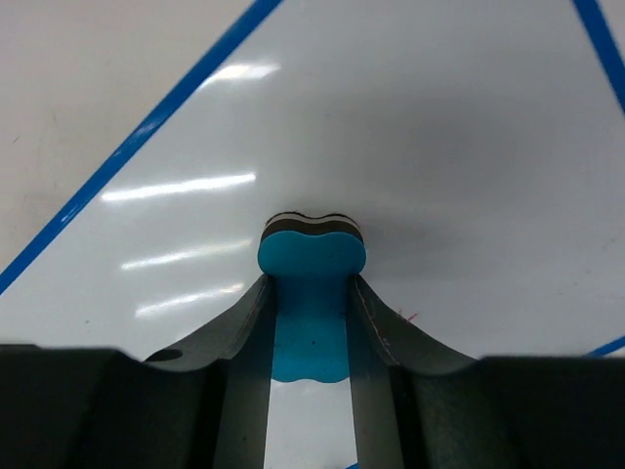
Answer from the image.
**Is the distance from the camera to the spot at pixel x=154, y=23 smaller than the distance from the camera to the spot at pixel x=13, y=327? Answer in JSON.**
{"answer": false}

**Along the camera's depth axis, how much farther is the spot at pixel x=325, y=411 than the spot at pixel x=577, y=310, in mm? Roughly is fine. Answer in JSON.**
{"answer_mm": 33}

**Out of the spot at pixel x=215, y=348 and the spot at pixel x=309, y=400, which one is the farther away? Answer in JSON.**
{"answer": "spot at pixel x=309, y=400"}

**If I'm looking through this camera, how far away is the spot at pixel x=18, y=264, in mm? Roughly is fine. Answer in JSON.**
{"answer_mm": 163}

